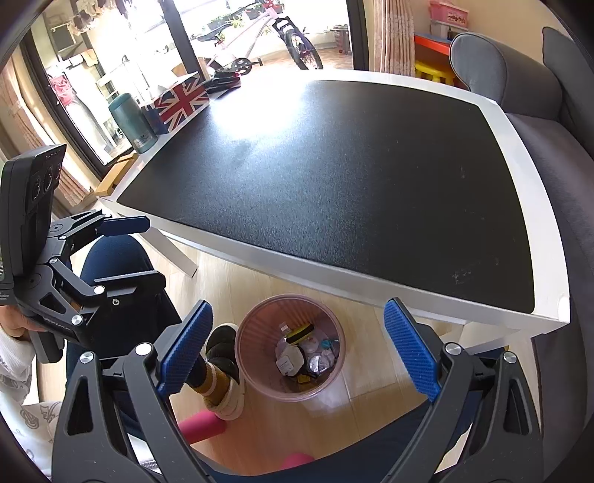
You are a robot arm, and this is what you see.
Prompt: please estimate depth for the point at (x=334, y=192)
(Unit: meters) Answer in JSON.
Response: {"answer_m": 0.237}

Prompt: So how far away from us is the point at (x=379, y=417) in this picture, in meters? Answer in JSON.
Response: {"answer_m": 0.423}

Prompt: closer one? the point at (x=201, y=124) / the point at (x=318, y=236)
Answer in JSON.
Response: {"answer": "point at (x=318, y=236)"}

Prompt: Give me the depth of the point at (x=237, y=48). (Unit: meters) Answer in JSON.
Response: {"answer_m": 1.162}

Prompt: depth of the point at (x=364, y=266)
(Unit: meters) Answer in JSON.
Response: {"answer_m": 0.188}

